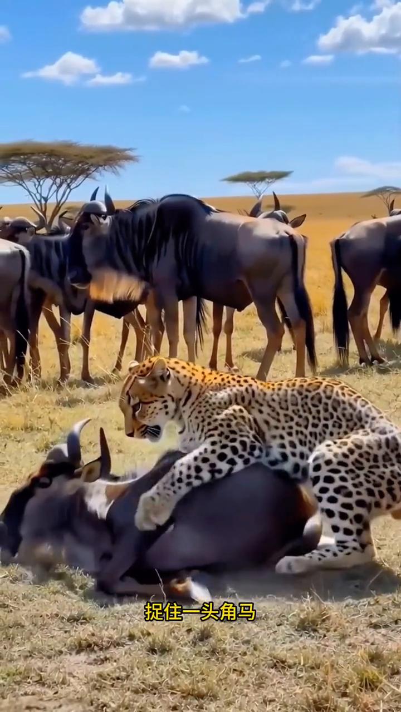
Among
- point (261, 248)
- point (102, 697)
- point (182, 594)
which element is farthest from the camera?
point (261, 248)

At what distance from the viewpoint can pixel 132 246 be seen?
9227mm

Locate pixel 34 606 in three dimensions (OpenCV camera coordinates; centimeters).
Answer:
(-66, 99, 354)

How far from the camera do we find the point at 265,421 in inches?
160

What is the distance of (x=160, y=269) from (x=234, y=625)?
602 cm

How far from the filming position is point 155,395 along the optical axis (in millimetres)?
4207

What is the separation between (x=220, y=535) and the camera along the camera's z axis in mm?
3805

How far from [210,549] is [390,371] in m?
5.25

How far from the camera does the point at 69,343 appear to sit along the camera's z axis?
921cm

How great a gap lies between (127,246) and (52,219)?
61.5ft

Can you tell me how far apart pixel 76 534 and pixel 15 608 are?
1.67 ft

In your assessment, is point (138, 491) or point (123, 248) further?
point (123, 248)

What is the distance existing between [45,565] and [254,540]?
926 millimetres

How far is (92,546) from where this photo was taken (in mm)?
3885

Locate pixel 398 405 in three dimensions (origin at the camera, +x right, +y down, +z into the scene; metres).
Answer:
(1.55, 0.39, 7.00)

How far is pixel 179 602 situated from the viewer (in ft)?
11.6

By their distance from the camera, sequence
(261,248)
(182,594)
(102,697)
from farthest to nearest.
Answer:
(261,248), (182,594), (102,697)

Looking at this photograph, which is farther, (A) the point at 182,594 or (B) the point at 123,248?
(B) the point at 123,248

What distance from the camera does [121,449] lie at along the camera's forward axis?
19.4 feet

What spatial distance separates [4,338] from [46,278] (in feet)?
3.38

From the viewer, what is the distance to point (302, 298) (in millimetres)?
8688

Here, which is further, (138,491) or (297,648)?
(138,491)

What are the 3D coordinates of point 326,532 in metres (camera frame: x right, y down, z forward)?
(0.53, 0.74, 3.74)
